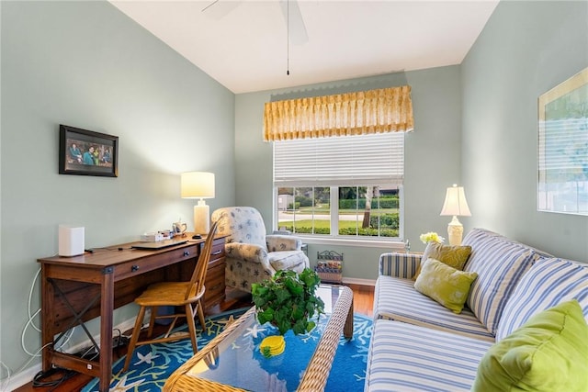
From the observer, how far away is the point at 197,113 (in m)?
3.28

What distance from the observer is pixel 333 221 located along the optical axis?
12.5ft

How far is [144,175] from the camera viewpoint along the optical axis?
2527mm

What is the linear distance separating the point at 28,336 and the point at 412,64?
13.7 ft

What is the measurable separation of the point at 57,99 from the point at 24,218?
0.81 meters

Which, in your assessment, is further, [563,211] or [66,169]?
[66,169]

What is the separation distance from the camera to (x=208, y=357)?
4.17 ft

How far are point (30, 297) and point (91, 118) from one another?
1285 mm

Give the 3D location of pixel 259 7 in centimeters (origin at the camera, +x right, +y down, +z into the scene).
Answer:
(-28, -156, 225)

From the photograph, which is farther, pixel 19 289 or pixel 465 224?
pixel 465 224

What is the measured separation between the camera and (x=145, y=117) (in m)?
2.55

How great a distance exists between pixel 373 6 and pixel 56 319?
3266 millimetres

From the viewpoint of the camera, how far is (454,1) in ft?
7.16

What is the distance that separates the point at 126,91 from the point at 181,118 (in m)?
0.69

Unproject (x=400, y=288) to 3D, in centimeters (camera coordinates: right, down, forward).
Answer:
(79, 69, 203)

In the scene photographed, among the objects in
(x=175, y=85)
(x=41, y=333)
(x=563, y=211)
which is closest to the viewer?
(x=563, y=211)

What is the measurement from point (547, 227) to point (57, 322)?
3.11 m

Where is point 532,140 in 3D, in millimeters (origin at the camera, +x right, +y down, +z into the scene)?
(1531, -354, 1749)

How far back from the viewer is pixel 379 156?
356cm

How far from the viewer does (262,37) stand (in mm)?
2672

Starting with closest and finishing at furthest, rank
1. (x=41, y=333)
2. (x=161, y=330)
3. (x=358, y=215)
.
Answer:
1. (x=41, y=333)
2. (x=161, y=330)
3. (x=358, y=215)

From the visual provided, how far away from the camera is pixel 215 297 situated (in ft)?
8.71

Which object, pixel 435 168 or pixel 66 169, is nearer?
pixel 66 169
